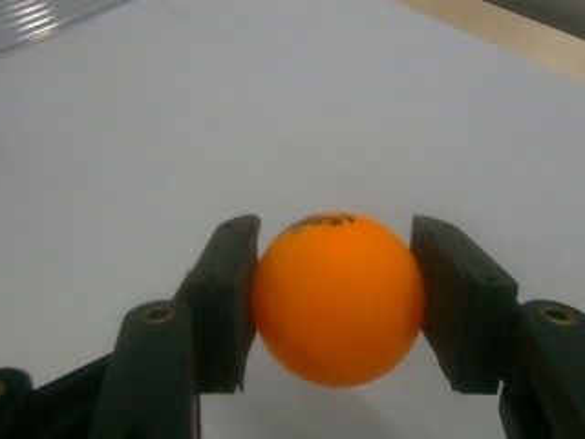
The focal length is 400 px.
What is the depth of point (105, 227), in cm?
18.7
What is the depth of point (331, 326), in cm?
7.2
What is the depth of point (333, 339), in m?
0.072
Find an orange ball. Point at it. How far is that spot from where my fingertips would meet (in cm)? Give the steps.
Where the fingertips would meet: pixel (330, 242), depth ≈ 11.2 cm
Orange ball: pixel (339, 284), depth ≈ 7.2 cm
Ahead = object depth - fingertip depth = 7.2 - 11.2 = -4.0 cm
Right of the fingertips ≈ -0.2 cm
Down from the fingertips ≈ 0.5 cm
Straight-line distance = sqrt(ahead^2 + right^2 + down^2) = sqrt((-4.0)^2 + (-0.2)^2 + 0.5^2) = 4.0 cm
